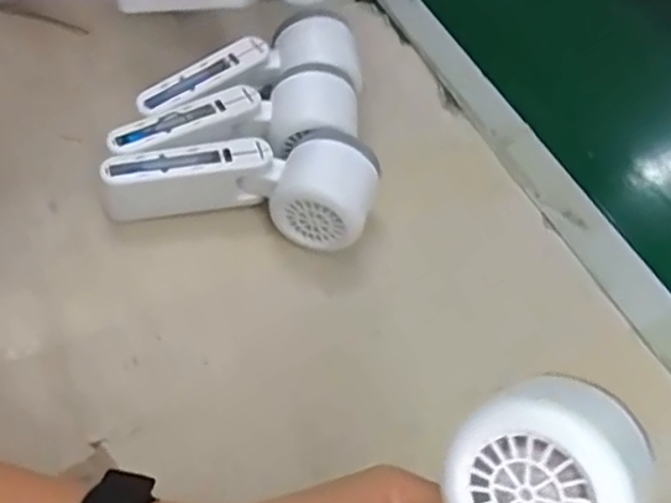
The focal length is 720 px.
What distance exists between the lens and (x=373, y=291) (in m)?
0.448

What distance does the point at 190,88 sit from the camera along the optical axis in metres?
0.458

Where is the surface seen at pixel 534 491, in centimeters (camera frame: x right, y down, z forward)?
(6.0, 7.4, 23.4)

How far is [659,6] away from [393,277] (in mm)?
1388

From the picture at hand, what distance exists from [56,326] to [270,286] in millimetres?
127

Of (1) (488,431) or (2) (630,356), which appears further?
(2) (630,356)

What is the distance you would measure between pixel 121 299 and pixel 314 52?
8.46 inches

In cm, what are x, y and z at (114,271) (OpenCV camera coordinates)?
(-13.1, 1.2, 41.2)

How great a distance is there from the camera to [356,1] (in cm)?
58.6

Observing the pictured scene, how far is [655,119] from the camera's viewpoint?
1802 mm

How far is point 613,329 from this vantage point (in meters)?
0.456

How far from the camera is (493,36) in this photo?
172.1cm

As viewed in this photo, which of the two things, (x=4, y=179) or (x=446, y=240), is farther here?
(x=446, y=240)

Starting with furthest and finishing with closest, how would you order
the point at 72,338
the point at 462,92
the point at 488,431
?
the point at 462,92
the point at 72,338
the point at 488,431

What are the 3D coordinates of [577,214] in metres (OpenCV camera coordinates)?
(0.162, -0.026, 0.509)

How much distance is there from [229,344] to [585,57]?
4.973 ft

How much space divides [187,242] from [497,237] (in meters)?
0.199

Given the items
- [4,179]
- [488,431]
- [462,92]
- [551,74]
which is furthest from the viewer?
[551,74]

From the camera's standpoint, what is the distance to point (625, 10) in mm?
1600

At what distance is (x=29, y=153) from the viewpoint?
44.3cm

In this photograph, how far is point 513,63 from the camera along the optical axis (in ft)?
5.740

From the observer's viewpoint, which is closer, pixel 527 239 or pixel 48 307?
pixel 48 307

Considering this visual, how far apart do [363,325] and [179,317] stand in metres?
0.110
